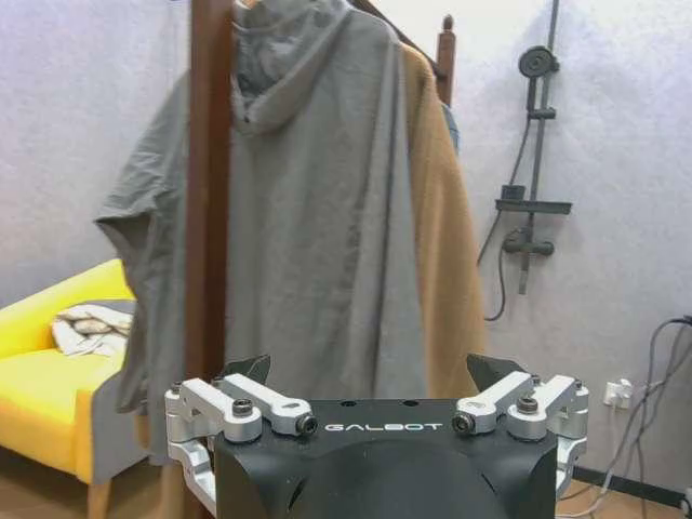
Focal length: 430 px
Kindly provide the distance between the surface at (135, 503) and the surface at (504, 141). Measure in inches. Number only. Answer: 75.5
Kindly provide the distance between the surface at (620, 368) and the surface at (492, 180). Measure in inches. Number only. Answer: 35.6
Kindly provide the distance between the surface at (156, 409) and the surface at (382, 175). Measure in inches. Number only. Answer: 19.7
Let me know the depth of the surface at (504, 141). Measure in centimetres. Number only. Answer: 177.6
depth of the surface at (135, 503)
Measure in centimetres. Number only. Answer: 139.0
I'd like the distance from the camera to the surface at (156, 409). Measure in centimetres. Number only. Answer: 64.7
